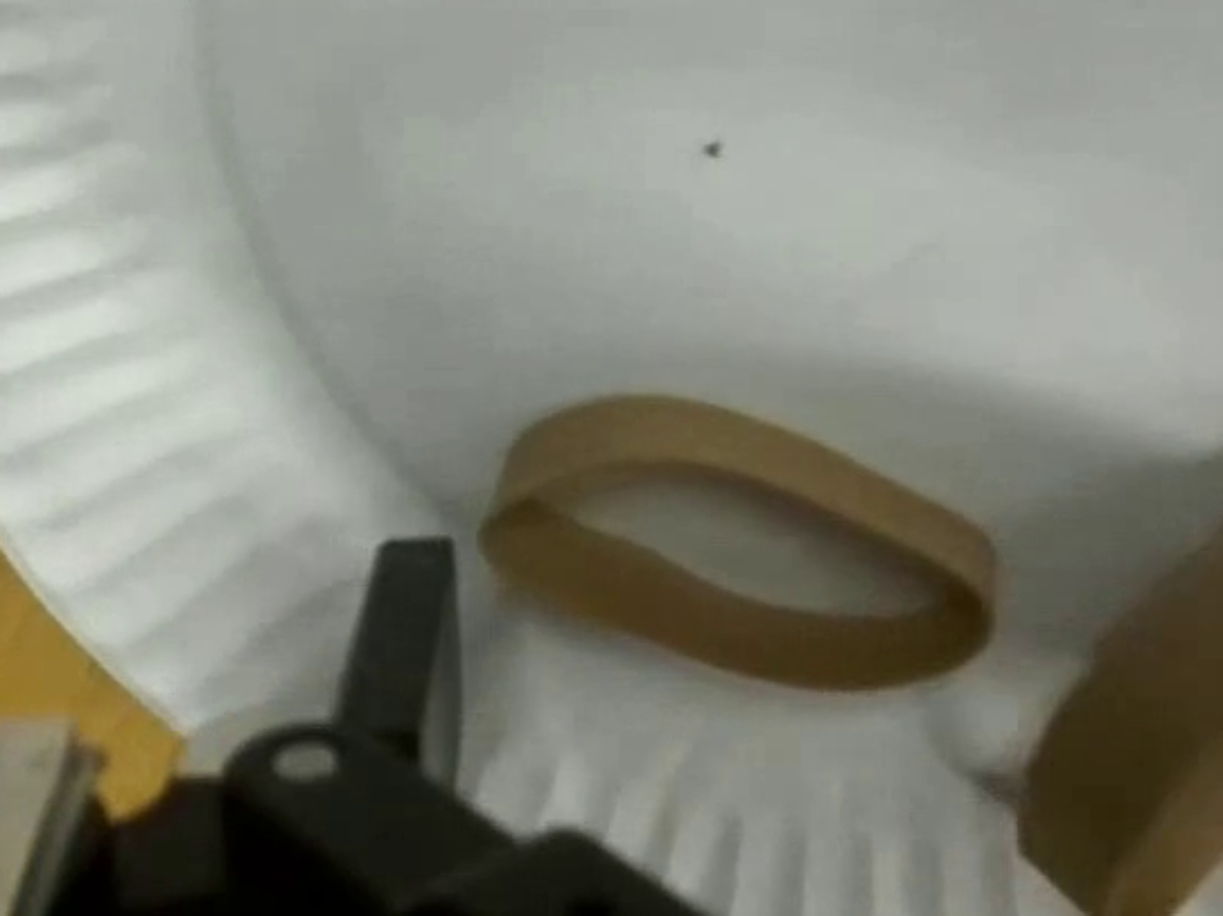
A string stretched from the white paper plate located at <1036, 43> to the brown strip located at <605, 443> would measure 6.0 centimeters.
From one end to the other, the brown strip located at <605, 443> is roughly 5.6 centimeters.
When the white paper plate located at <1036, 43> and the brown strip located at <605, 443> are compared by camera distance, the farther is the brown strip.
